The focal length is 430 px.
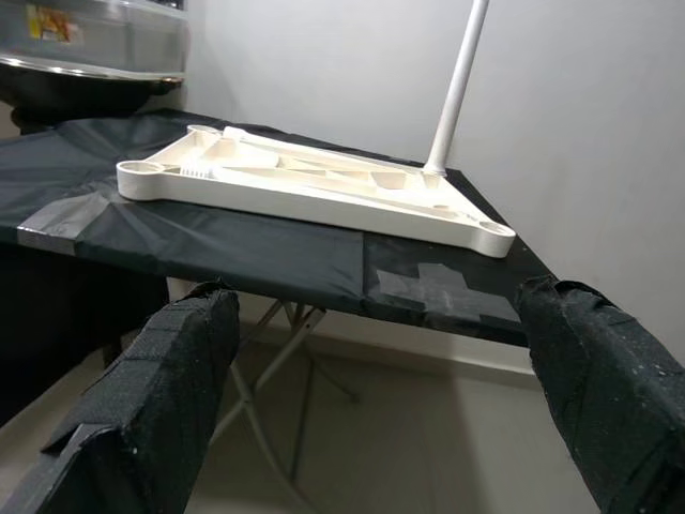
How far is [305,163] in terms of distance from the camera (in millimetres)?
829

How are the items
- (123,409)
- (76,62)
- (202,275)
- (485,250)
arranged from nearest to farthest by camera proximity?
(123,409)
(202,275)
(485,250)
(76,62)

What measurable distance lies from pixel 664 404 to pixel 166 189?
24.30 inches

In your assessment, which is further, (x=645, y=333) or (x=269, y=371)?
(x=269, y=371)

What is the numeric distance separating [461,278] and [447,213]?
0.548 ft

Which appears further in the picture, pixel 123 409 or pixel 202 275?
pixel 202 275

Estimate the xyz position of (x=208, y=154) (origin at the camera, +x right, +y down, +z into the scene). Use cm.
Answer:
(-22.3, -16.7, 74.3)

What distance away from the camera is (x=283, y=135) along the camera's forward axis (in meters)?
1.21

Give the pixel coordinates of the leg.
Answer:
[457,80]

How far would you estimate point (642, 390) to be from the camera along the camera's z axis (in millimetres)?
66

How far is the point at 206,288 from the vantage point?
102mm

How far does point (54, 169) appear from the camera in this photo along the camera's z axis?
1.985ft

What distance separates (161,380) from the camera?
6.7 centimetres

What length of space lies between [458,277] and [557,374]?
480 mm

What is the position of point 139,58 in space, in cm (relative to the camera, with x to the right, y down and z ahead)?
(-44.0, -43.0, 96.5)

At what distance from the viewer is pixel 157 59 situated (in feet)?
3.36

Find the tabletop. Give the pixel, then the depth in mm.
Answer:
(311, 186), 673 mm

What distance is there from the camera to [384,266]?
543mm

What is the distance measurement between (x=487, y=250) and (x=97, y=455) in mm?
646
